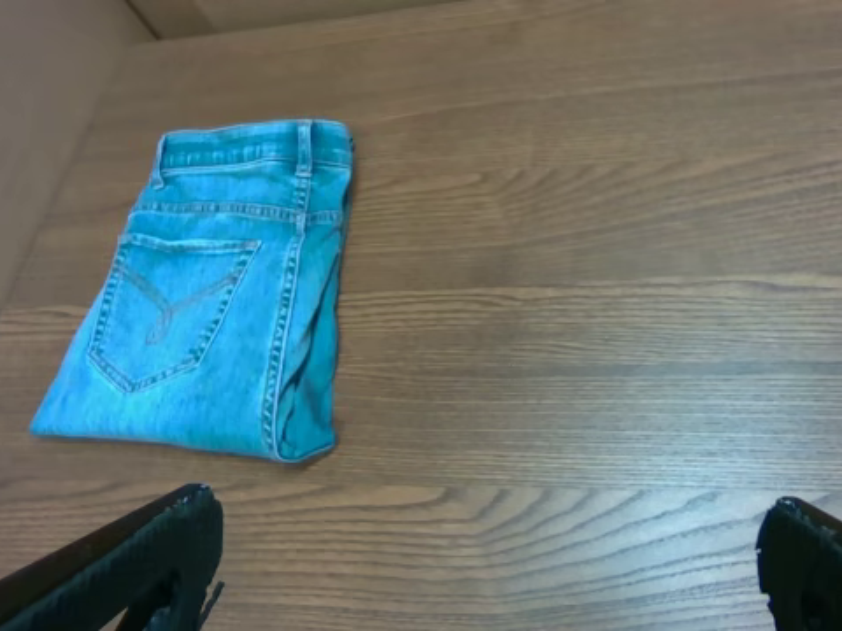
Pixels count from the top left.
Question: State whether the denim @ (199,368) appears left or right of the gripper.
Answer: Left.

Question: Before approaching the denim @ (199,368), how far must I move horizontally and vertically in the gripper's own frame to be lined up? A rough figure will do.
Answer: 23 cm left; 16 cm down.

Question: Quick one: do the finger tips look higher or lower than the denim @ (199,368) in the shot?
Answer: Lower.

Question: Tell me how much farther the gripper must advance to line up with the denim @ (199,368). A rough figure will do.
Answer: ~31 cm.

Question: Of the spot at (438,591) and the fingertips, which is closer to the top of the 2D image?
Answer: The fingertips.

